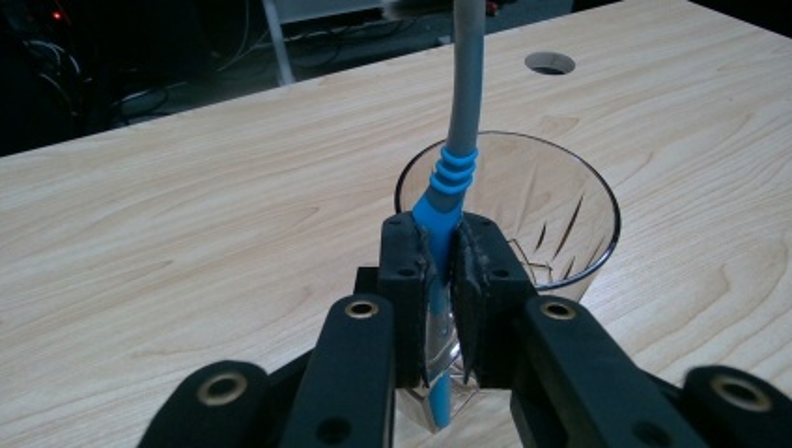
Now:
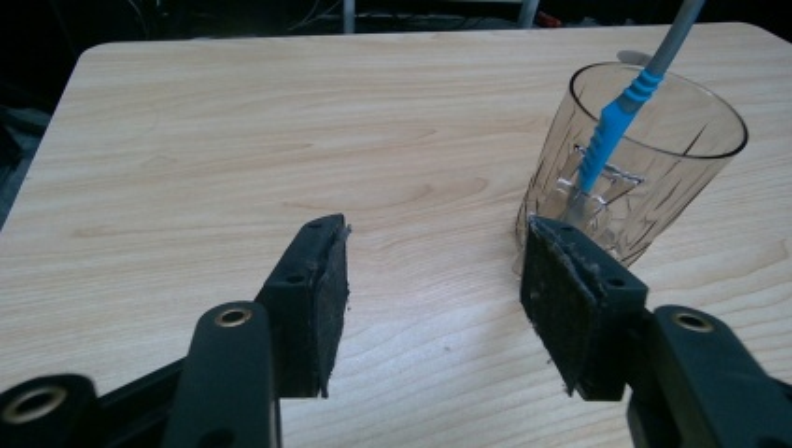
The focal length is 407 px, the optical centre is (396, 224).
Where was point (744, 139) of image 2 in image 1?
[615, 231]
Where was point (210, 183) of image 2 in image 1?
[42, 347]
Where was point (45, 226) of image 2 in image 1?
out of view
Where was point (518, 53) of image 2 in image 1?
[415, 82]
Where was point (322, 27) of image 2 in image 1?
[256, 57]
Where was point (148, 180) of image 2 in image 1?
out of view
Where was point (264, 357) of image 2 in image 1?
on the gripper
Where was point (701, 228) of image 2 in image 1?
[629, 271]
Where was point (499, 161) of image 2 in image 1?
hidden
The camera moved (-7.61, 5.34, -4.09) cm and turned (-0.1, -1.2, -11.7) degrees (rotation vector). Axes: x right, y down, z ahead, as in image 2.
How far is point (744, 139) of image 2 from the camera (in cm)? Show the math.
In image 1: (615, 231)
Lens distortion: small
Without the rotation = (615, 231) rotated by (0.1, 1.2, 11.7) degrees = (620, 276)
Parallax in y = 276 - 139 = 137 px
Pixels from centre = 276 - 224 = 52 px
Depth = (focal length * move down - pixels from centre * move ahead) / parallax = (407 * 5.34 - 52 * (-4.09)) / 137 = (2173.38 - (-212.68)) / 137 = 2386.06 / 137 = 17.4 cm
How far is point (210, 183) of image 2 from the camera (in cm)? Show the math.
In image 1: (42, 347)
Lens distortion: small
Without the rotation = (42, 347) rotated by (0.1, 1.2, 11.7) degrees = (40, 272)
Parallax in x = 40 - 210 = -170 px
Pixels from centre = 40 - 396 = -356 px
Depth = (focal length * move right - pixels from centre * move ahead) / parallax = (407 * (-7.61) - (-356) * (-4.09)) / (-170) = (-3097.27 - 1456.04) / (-170) = -4553.31 / (-170) = 26.8 cm
